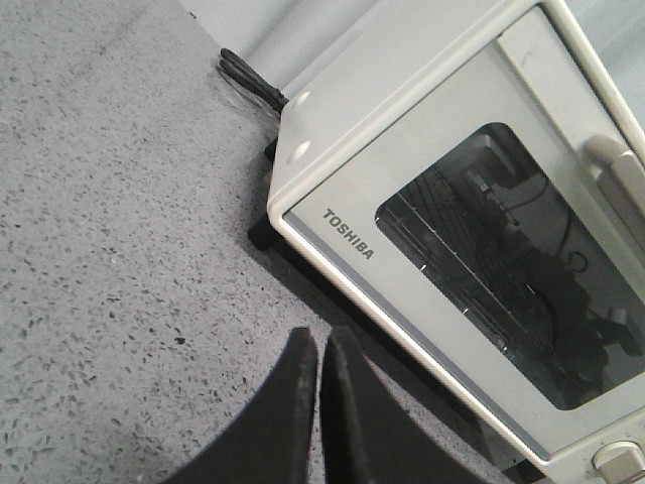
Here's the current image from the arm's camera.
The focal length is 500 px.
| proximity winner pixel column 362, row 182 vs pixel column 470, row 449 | Pixel column 362, row 182 |
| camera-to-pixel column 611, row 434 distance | 35.8 cm |
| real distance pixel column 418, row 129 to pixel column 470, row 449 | 22.8 cm |
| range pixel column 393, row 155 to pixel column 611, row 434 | 26.8 cm |
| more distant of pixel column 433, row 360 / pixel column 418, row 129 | Pixel column 433, row 360 |
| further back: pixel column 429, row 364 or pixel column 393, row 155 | Pixel column 429, row 364 |
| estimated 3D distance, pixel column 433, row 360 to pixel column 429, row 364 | 0.4 cm |
